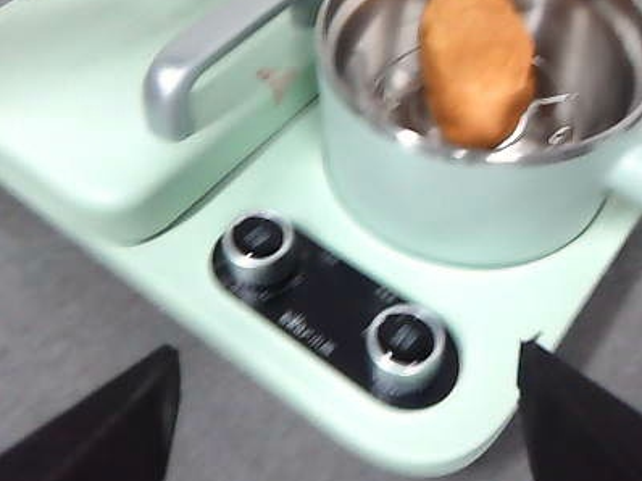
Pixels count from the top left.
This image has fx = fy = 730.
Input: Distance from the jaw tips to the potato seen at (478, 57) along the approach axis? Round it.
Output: 0.23 m
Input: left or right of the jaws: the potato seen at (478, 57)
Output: Right
